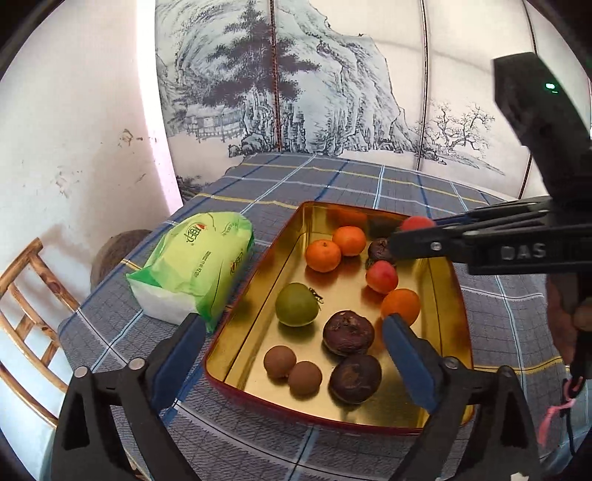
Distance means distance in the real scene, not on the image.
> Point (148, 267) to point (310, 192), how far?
32.6 cm
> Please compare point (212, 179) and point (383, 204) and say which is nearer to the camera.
point (383, 204)
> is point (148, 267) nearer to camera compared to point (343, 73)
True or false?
true
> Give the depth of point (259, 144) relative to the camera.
74.9 cm
